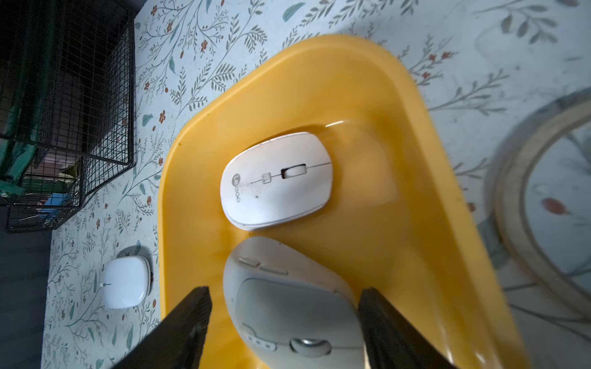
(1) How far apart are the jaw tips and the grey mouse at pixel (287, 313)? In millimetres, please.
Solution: 11 millimetres
